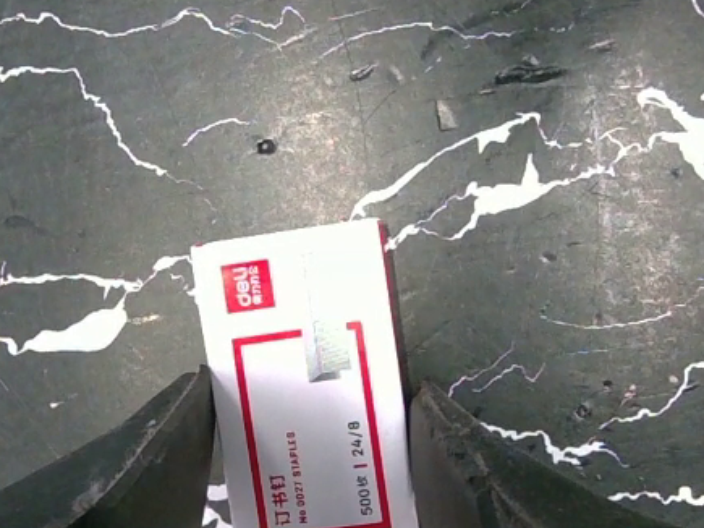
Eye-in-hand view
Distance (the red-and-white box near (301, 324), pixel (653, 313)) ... 7.3 centimeters
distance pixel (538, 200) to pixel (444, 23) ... 4.2 centimeters
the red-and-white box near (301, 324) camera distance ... 13.9 centimeters
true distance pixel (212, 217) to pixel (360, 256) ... 3.9 centimeters
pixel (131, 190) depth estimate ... 15.9 centimeters
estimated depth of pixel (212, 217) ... 15.7 centimeters
